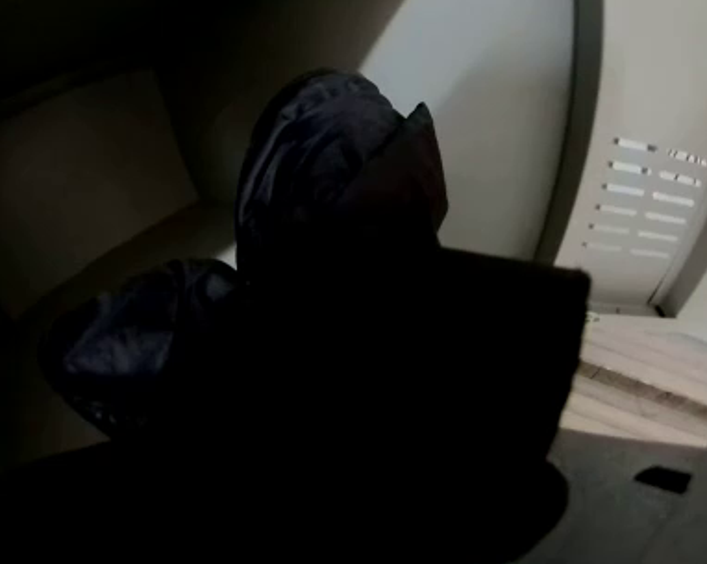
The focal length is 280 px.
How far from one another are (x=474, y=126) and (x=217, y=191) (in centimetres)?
29.1

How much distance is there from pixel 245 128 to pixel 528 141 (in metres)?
0.217

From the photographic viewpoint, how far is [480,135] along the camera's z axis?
125mm

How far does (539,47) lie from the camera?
3.32 inches

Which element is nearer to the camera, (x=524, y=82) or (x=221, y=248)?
(x=524, y=82)

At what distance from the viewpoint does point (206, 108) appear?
226mm

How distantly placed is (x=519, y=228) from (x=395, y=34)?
12.2cm

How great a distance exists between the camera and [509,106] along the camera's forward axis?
0.109 meters

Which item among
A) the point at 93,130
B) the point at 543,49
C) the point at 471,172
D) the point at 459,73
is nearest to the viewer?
the point at 543,49

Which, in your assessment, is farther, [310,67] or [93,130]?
[93,130]

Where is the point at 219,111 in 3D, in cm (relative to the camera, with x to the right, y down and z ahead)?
(-12.5, -16.0, 22.0)

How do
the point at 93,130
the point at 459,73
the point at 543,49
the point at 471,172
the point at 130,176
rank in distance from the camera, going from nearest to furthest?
the point at 543,49 → the point at 459,73 → the point at 471,172 → the point at 93,130 → the point at 130,176

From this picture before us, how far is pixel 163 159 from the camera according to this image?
11.37 inches

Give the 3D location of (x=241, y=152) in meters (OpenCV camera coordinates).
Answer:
(-0.106, -0.123, 0.238)

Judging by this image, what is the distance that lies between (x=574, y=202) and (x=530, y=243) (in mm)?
44

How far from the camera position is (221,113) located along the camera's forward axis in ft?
0.718

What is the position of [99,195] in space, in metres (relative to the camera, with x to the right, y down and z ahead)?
(-0.289, -0.097, 0.239)

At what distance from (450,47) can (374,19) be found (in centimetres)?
4.4

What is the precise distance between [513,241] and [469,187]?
40mm

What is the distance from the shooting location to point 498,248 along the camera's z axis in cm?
15.7

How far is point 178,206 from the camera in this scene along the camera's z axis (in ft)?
1.074

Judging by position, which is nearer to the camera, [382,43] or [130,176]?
[382,43]

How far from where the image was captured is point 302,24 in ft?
0.427
